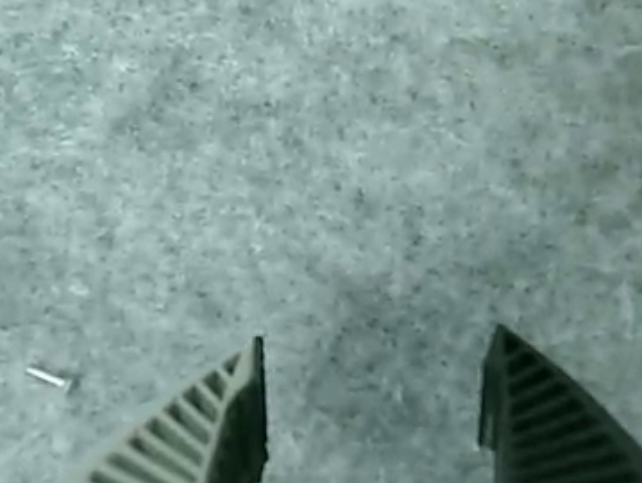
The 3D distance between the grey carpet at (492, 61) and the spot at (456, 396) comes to six centimetres.
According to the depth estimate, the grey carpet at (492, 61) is sixteen centimetres from the camera.
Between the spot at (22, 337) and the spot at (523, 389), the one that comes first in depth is the spot at (523, 389).
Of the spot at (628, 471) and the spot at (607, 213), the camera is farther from the spot at (607, 213).
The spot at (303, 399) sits fifteen centimetres from the camera.
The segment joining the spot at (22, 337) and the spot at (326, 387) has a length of six centimetres.
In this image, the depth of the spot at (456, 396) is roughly fifteen centimetres.
